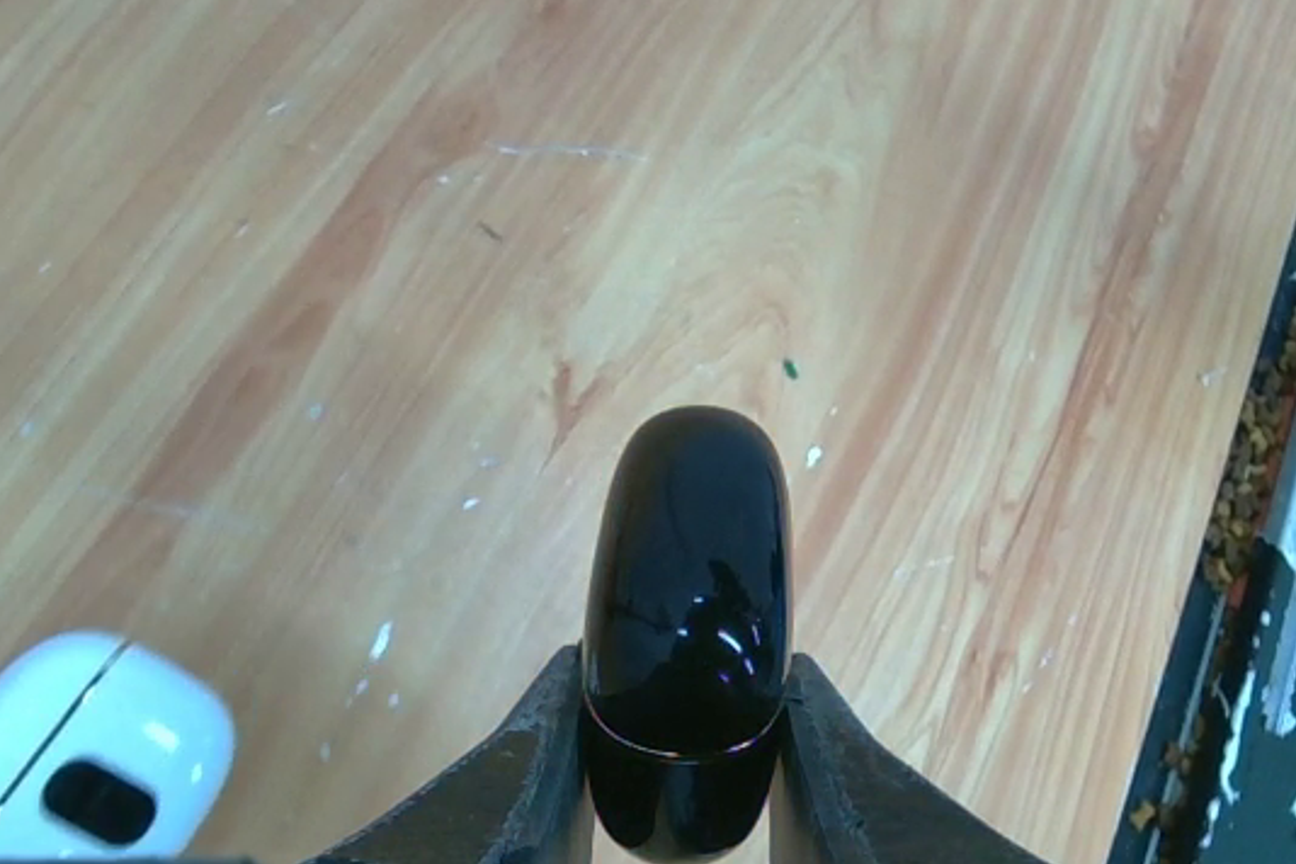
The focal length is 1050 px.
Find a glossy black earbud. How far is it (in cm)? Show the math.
Position in the image: (683, 654)
Endpoints: (586, 633), (787, 640)
Size in the image = √((787 − 586)² + (640 − 633)²) = 201 px
Actual size ≈ 2.2 cm
Distance from the camera = focal length × actual size ÷ size in the image = 1050 × 2.2 ÷ 201 = 11.5 cm
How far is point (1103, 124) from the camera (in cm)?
36.6
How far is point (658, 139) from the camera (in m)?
0.29
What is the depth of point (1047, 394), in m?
0.33
